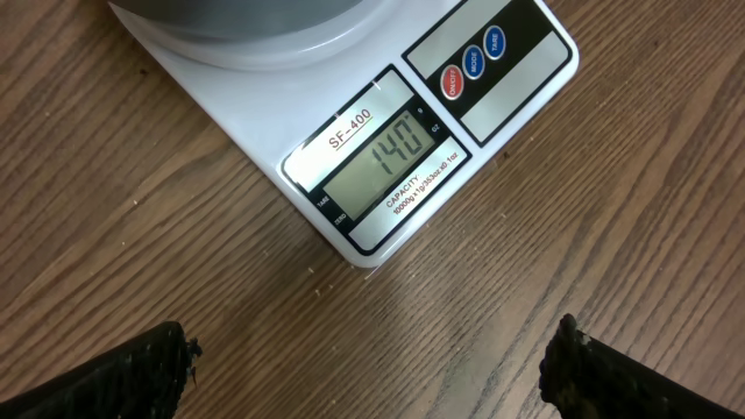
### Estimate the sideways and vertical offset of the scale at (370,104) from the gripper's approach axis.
The gripper should go 0.001 m left and 0.041 m up.

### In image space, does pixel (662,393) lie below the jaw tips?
Yes.

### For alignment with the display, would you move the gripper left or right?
The display? right.

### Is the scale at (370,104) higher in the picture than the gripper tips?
Yes.

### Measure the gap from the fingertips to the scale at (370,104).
approx 0.107 m

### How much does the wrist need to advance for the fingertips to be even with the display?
0.093 m from the fingertips.

